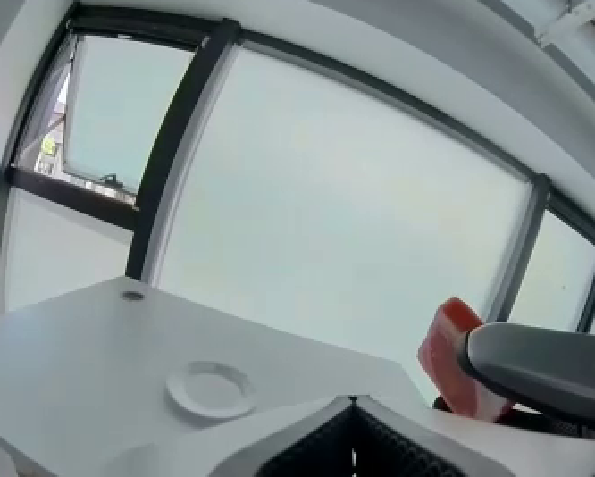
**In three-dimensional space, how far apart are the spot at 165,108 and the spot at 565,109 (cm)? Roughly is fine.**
174 centimetres

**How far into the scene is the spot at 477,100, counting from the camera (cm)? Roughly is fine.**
83 centimetres

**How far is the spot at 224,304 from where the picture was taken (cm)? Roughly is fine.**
113 centimetres

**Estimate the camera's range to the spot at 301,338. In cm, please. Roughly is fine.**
74 centimetres

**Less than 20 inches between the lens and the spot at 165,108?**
no

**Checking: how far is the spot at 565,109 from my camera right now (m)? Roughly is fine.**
0.76 metres

